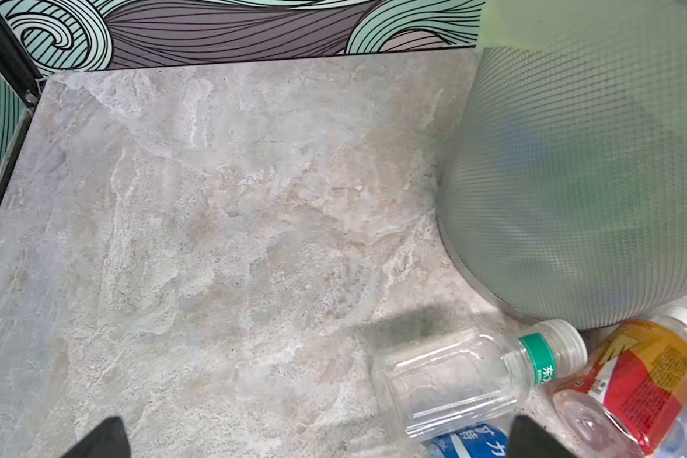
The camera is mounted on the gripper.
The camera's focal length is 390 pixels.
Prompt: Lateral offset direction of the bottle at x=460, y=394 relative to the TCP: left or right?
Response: Right, as far as I can tell.

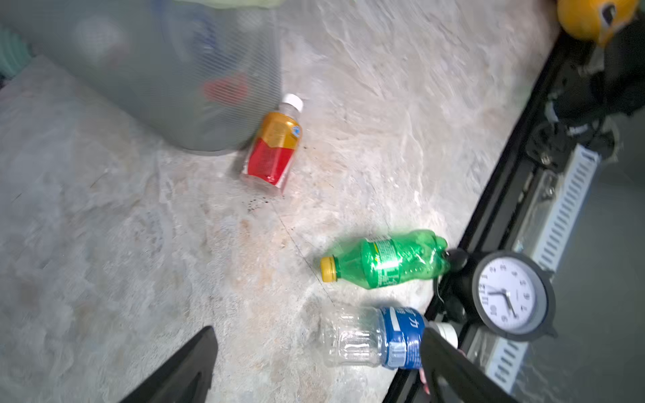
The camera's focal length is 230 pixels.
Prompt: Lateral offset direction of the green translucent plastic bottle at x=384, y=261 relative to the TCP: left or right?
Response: Right, as far as I can tell.

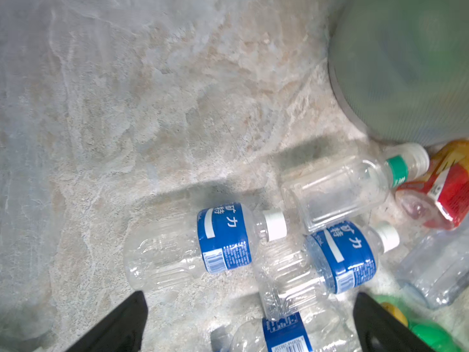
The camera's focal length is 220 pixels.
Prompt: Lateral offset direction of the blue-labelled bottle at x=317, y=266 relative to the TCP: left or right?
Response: Right, as far as I can tell.

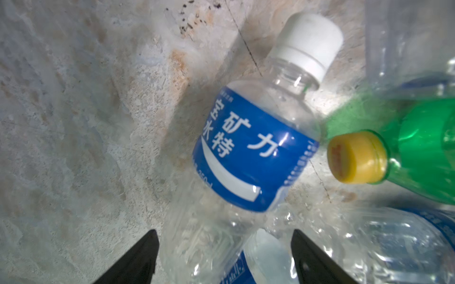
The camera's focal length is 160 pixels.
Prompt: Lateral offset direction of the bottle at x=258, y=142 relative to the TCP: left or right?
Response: Right, as far as I can tell.

